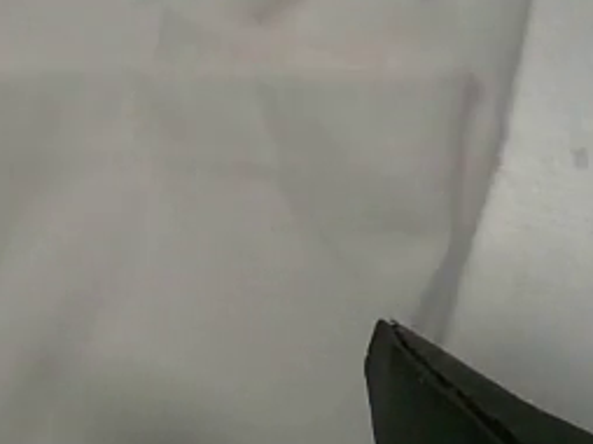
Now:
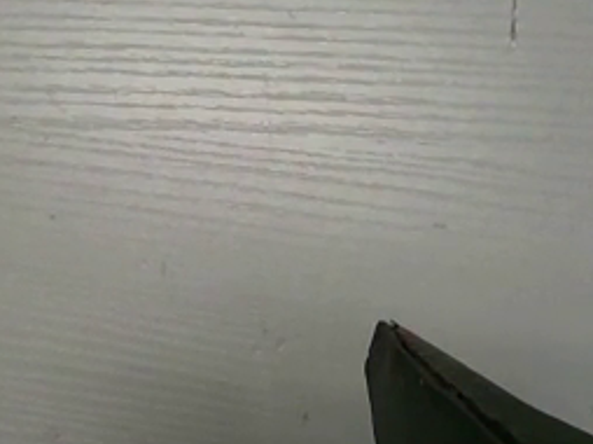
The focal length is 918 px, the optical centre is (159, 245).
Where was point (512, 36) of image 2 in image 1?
out of view
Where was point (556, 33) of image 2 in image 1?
out of view
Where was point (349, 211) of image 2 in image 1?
out of view
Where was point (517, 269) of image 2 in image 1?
out of view
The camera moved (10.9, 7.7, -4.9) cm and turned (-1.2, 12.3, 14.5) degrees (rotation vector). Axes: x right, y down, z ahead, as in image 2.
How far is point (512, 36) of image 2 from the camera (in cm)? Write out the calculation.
In image 1: out of view, so can't triangulate
Depth ≈ 25.8 cm
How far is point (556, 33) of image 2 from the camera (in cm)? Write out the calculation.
In image 1: out of view, so can't triangulate
Depth ≈ 25.6 cm
